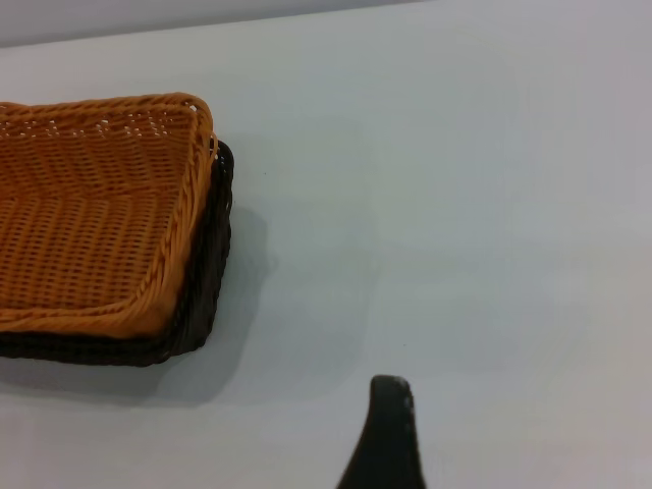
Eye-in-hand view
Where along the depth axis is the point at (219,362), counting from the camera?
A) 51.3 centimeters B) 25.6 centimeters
A
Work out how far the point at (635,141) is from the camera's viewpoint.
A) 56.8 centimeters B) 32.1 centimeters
A
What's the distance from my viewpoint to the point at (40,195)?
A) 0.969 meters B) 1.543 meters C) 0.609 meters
C
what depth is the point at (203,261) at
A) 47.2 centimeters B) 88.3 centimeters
A
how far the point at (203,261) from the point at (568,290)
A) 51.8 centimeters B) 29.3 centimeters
B
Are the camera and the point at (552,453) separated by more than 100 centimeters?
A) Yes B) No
B
